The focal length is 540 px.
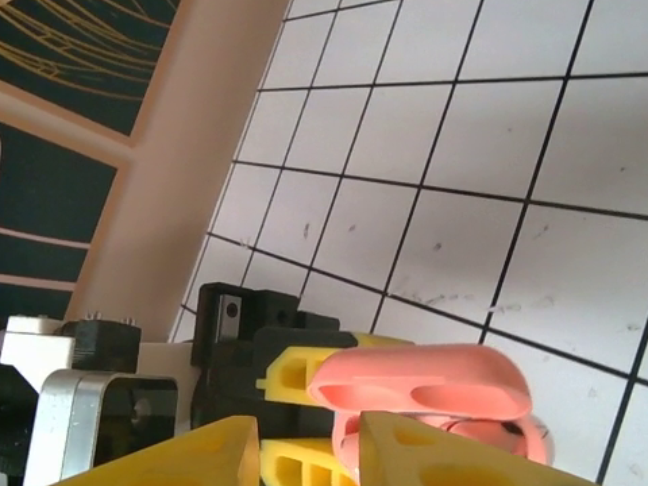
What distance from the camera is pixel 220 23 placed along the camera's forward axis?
732 millimetres

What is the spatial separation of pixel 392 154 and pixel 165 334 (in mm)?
409

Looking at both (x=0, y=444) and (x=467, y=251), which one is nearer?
(x=0, y=444)

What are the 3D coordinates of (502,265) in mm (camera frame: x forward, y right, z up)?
(407, 134, -17)

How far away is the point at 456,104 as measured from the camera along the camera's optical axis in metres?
0.477

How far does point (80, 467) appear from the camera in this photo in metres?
0.140

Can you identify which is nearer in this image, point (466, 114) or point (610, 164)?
point (610, 164)

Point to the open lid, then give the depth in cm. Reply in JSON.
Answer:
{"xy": [421, 386], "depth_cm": 14.0}

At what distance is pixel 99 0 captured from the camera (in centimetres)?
62.6

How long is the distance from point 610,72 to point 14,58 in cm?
59.0

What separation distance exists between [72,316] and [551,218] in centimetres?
57.1

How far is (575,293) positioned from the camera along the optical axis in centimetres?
36.6

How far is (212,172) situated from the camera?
760 mm

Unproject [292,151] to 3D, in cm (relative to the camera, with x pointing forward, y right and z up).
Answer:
(61.8, -3.7, 10.5)

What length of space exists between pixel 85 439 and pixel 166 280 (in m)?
0.614

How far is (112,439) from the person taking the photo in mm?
147

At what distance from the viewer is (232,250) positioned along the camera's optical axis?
0.644m

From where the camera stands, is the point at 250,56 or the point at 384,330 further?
the point at 250,56
